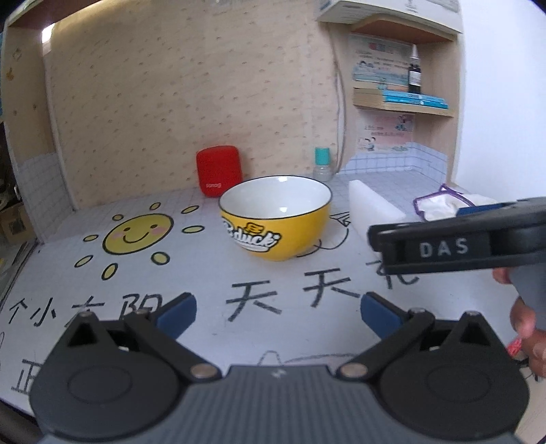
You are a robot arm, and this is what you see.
Prompt: distance from camera to the red cylinder at pixel column 219, row 174, in mm? No need to be exact. Reply in plain English.
Response: Roughly 396 millimeters from the viewpoint.

Prompt: So is the printed table mat at pixel column 266, row 301 further from the camera than 480 millimeters, would you say?
Response: No.

Prompt: Is the spot at pixel column 383, row 172 at less than 270 millimeters from the camera?
Response: No.

Prompt: Is the small teal-capped bottle at pixel column 321, row 164 or the spot at pixel column 331, row 222 the nearer one? Reply in plain English.
Response: The spot at pixel column 331, row 222 is in front.

Prompt: Next: the spot at pixel column 325, row 301 or the spot at pixel column 474, row 197, which is closer to the camera? Reply in plain English.
Response: The spot at pixel column 325, row 301 is the nearer one.

Prompt: distance from camera to the spot at pixel column 411, row 87, in mm? No need to be exact. Reply in plain English.
Response: I'd estimate 327 millimeters.

Prompt: 500 millimeters: is the spot at pixel column 88, row 287 farther than that from the camera?
Response: No.

Prompt: Based on this photo, what's the distance between the small teal-capped bottle at pixel column 321, row 164 and the red cylinder at pixel column 219, row 174, in mm? No need to be exact. Reply in plain English.
Response: Roughly 183 millimeters in a straight line.

